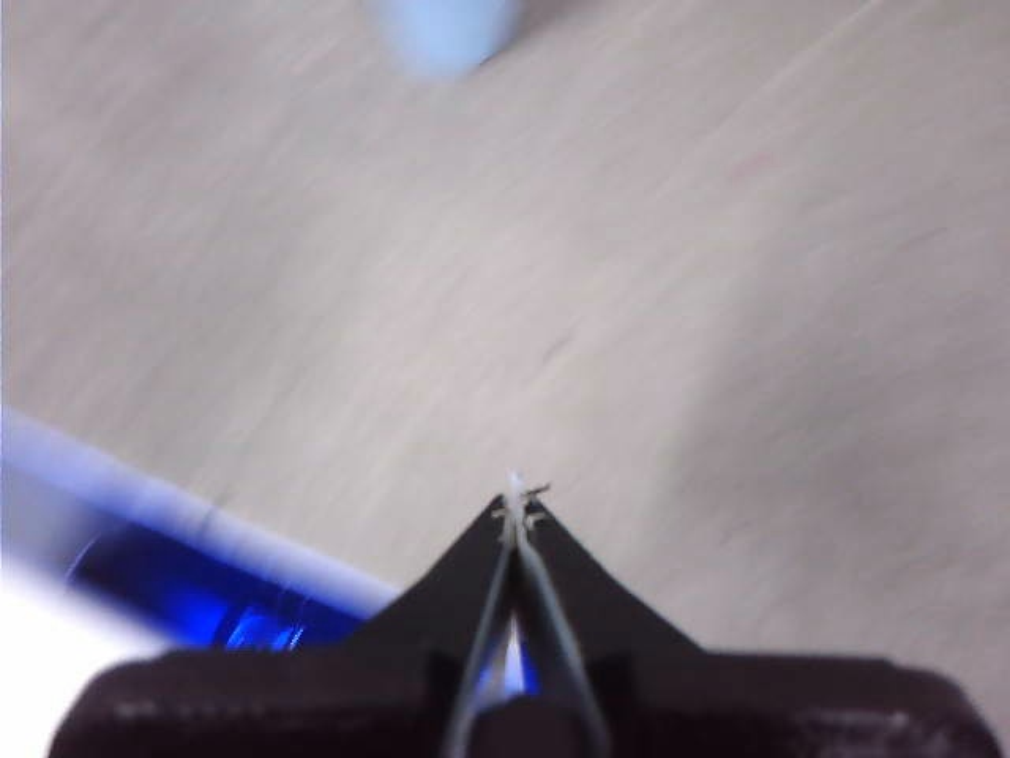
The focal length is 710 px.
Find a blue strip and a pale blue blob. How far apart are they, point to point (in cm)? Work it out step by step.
Blue strip: pixel (174, 577), depth ≈ 29.8 cm
Pale blue blob: pixel (445, 32), depth ≈ 32.5 cm
Difference in the image plane ≈ 26.5 cm
Depth difference = 32.5 - 29.8 = 2.7 cm
Distance = √(difference in the image plane² + depth difference²) = √(26.5² + 2.7²) = 26.6 cm
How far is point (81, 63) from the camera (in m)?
0.358
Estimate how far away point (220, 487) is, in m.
0.309
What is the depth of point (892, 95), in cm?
36.8
